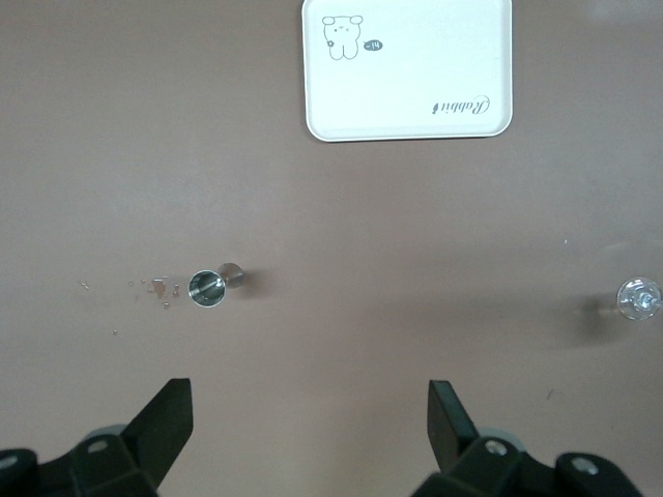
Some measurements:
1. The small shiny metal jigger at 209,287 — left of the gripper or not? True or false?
true
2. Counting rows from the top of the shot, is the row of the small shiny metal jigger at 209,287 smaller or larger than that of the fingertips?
smaller
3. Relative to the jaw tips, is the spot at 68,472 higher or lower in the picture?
lower
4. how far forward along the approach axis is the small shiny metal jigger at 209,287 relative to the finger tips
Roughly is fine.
14 inches
